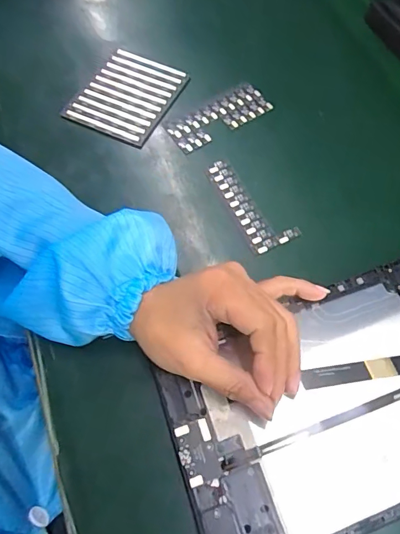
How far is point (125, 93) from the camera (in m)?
0.425
